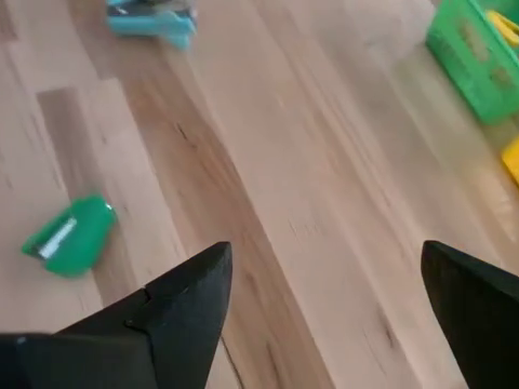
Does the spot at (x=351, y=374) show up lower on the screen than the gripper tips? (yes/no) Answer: Yes.
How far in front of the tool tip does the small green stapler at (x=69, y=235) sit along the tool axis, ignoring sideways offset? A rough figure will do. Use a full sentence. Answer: Measured along the approach axis, the fingertips are short of the small green stapler at (x=69, y=235) by 5 cm.
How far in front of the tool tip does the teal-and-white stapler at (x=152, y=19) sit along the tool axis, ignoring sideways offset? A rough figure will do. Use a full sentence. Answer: Measured along the approach axis, the fingertips are short of the teal-and-white stapler at (x=152, y=19) by 14 cm.
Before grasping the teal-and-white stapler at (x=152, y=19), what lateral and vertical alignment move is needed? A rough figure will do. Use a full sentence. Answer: In the wrist camera view, aligning the jaws with the teal-and-white stapler at (x=152, y=19) takes a move of 10 cm left and 8 cm up.
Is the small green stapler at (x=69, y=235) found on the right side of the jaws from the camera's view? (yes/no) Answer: No.
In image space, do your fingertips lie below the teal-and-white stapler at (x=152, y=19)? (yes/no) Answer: Yes.
